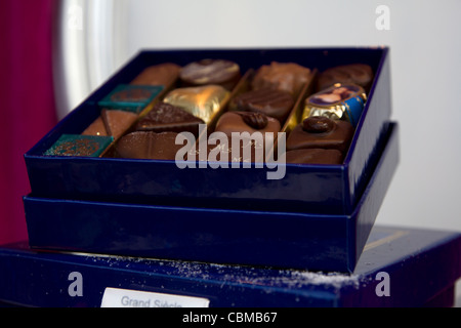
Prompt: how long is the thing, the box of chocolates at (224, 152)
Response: 14.1 cm

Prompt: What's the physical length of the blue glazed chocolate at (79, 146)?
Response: 2.8 cm

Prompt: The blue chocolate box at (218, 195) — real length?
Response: 13.3 cm

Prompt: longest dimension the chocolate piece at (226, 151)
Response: 2.8 cm

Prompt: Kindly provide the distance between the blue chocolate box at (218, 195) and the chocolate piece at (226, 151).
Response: 2.1 cm

